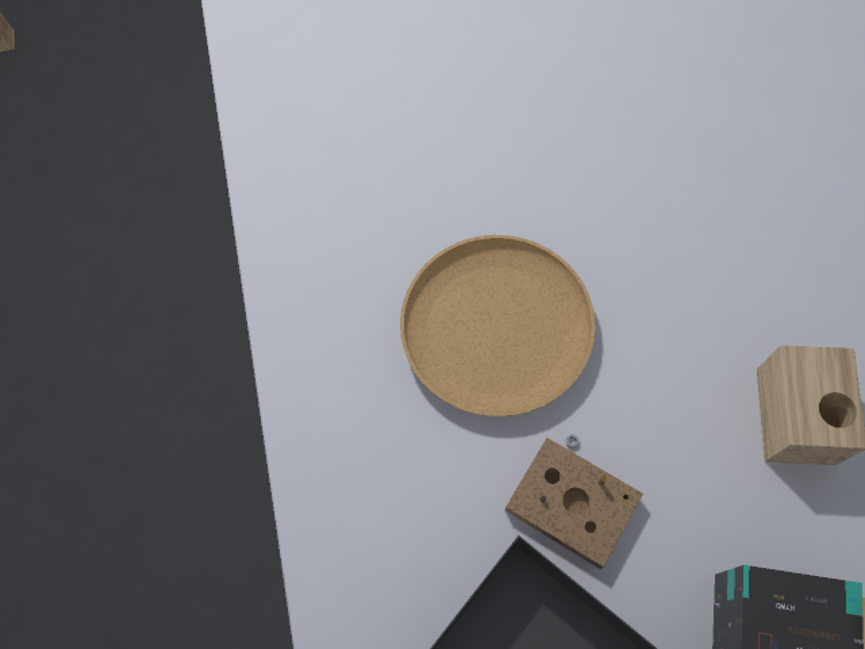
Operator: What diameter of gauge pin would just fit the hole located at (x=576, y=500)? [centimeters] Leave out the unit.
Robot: 2.8
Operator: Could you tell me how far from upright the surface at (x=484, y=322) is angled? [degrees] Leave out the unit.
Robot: 90
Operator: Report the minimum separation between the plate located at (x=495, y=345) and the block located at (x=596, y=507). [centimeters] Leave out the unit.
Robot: 3.2
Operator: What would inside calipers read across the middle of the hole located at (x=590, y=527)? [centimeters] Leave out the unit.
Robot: 1.2
